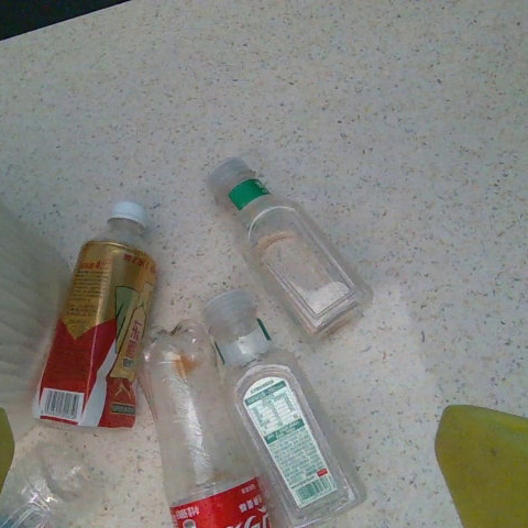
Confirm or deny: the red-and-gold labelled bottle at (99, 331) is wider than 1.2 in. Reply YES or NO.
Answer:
YES
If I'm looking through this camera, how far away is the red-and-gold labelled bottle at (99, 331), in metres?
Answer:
0.304 m
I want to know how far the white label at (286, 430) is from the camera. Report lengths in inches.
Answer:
10.6 in
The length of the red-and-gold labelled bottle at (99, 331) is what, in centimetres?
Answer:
17.6 cm
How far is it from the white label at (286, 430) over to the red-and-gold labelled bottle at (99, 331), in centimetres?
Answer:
14.3 cm
